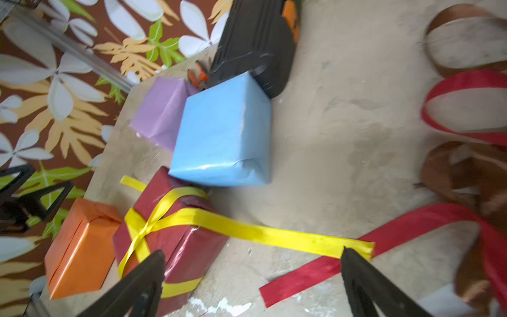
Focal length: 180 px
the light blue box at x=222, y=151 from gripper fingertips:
14 cm
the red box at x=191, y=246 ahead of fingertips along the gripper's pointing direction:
8 cm
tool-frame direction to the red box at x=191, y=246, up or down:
Down
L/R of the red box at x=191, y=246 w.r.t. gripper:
Left
